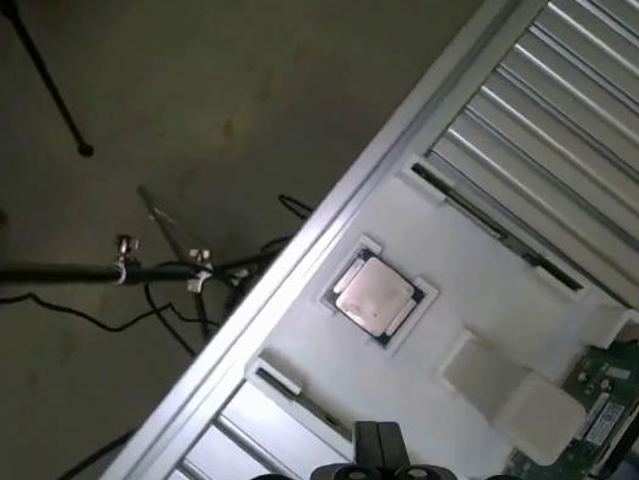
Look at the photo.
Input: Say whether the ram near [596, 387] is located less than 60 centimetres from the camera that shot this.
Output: Yes
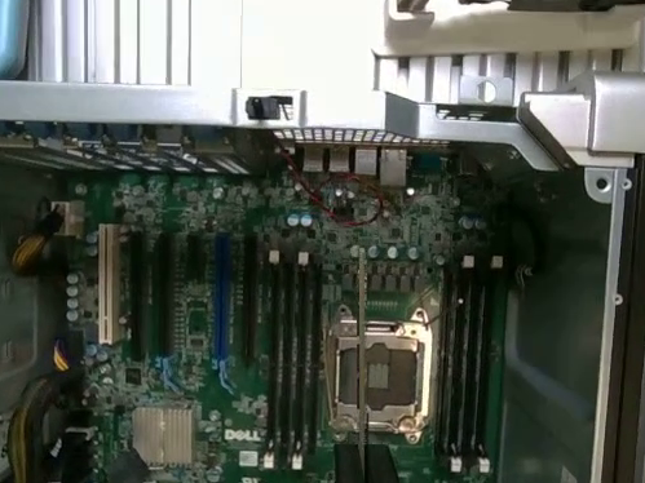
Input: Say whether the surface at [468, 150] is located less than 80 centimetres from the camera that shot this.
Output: Yes
